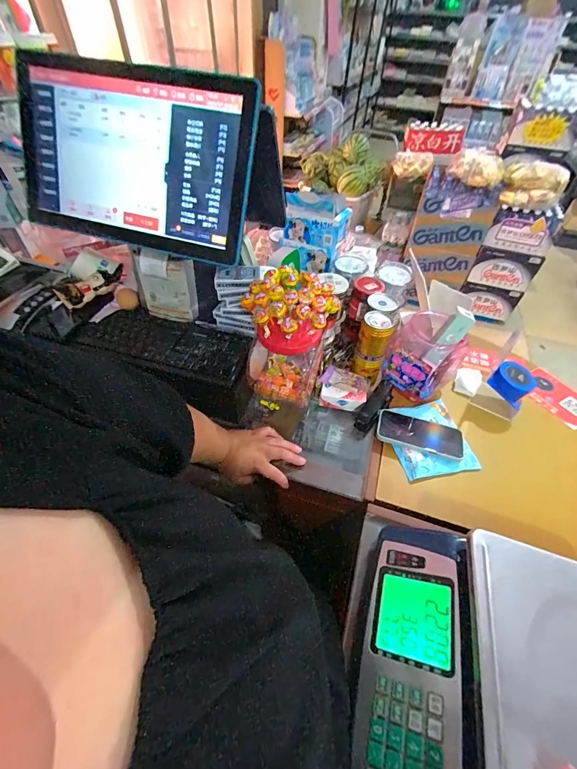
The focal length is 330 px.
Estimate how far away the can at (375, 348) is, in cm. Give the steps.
Edges: (381, 313), (362, 377)
True size parallel to the image plane ≈ 14.2 cm
Size in pixels = √((381 − 362)² + (377 − 313)²) = 67 px
Distance from the camera = focal length × true size ÷ size in pixels = 330 × 14.2 ÷ 67 = 69.9 cm
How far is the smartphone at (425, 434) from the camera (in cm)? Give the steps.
Edges: (377, 424), (463, 447)
True size parallel to the image plane ≈ 18.1 cm
Size in pixels = √((463 − 377)² + (447 − 424)²) = 89 px
Distance from the camera = focal length × true size ÷ size in pixels = 330 × 18.1 ÷ 89 = 67.1 cm
